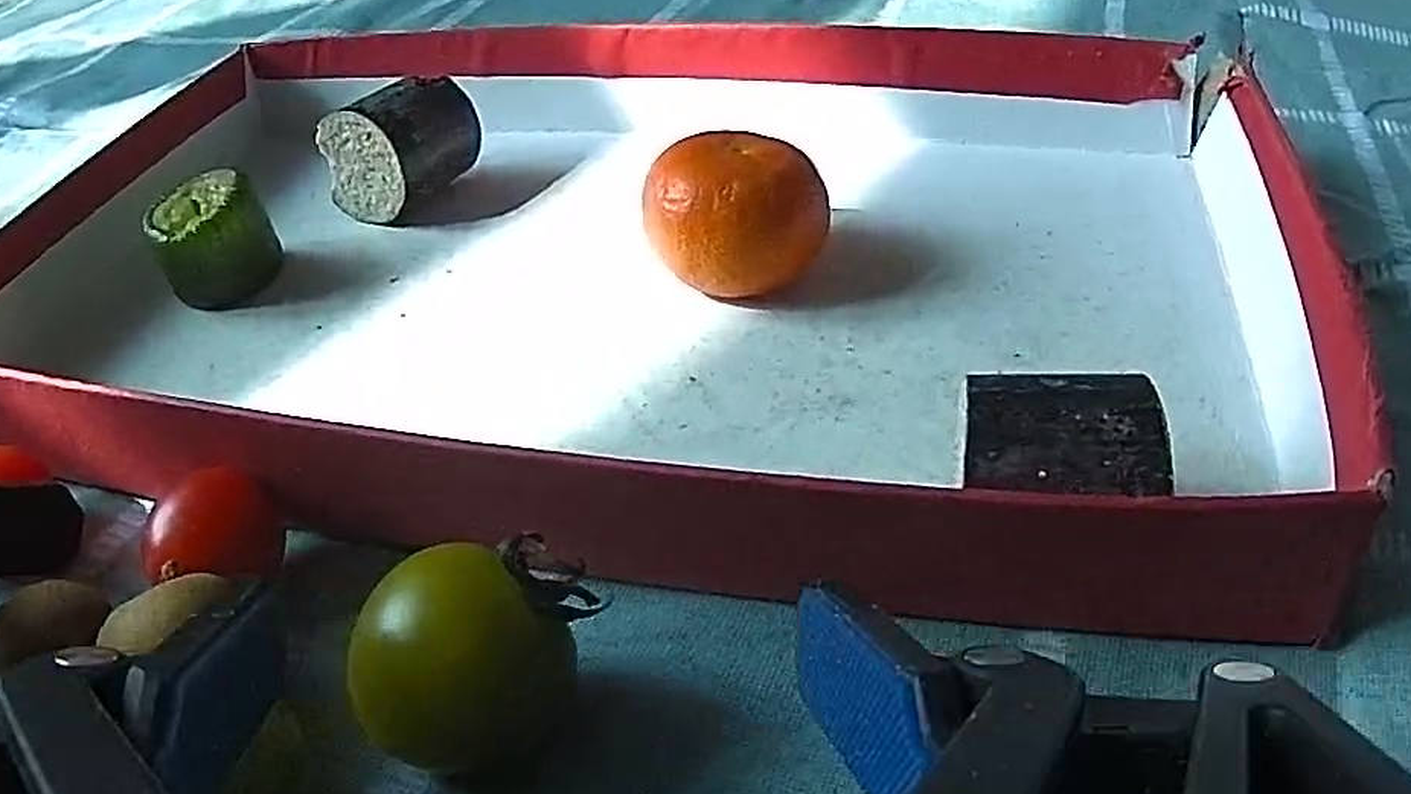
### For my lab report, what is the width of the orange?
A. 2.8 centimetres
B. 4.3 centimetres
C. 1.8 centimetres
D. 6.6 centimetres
B. 4.3 centimetres

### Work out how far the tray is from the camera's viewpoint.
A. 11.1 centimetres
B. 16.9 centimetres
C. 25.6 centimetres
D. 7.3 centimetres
C. 25.6 centimetres

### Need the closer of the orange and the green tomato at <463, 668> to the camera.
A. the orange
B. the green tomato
B. the green tomato

